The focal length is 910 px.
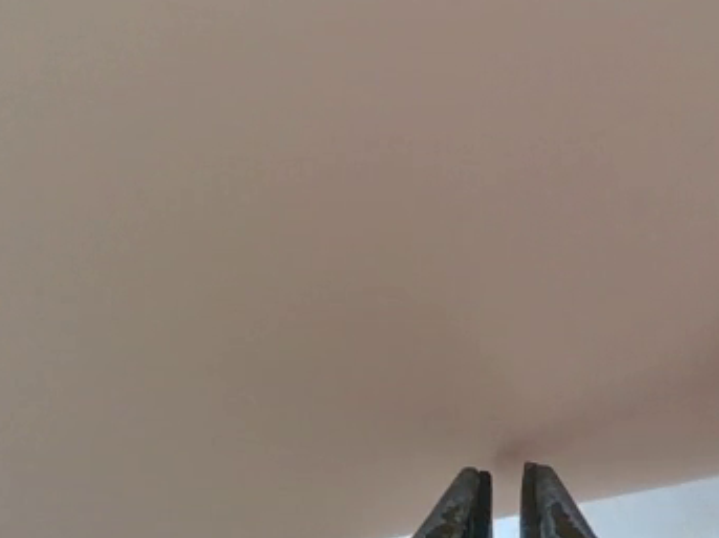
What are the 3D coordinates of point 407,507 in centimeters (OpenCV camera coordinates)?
(0.9, 4.3, 16.0)

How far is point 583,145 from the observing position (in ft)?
0.417

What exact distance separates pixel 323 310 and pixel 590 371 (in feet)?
0.145

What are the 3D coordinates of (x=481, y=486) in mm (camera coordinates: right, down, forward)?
(17, 31, 127)

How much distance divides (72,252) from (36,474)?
4.2 cm

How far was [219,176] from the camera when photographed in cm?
12.7

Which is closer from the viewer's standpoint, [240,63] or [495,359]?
[240,63]

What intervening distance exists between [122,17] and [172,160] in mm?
18

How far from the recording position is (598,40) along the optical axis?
0.397 feet

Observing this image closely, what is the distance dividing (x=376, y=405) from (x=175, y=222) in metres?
0.042

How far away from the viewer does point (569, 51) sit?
0.398 feet

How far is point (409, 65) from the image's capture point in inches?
4.79

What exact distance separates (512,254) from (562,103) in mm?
23

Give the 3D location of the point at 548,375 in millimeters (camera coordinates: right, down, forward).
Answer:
(31, 17, 144)

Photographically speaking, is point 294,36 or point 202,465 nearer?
point 294,36

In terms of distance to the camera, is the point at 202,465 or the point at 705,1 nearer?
the point at 705,1

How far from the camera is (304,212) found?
0.428 ft

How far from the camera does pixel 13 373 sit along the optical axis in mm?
141

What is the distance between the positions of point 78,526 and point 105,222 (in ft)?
0.198

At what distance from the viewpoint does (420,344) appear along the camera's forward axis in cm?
14.1

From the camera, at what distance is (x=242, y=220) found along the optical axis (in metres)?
0.130
